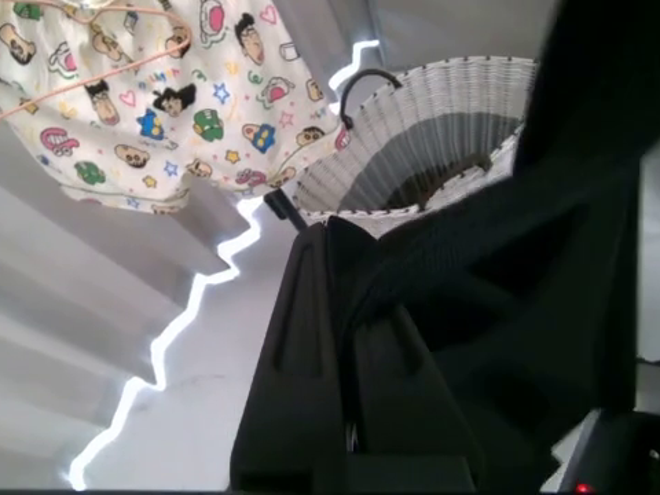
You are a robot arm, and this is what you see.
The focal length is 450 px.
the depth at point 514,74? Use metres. 0.906
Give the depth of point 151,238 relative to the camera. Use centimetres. 126.3
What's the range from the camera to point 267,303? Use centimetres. 132.4
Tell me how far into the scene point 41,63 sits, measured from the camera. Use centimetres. 52.5
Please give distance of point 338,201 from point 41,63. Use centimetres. 64.0
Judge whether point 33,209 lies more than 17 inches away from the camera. yes
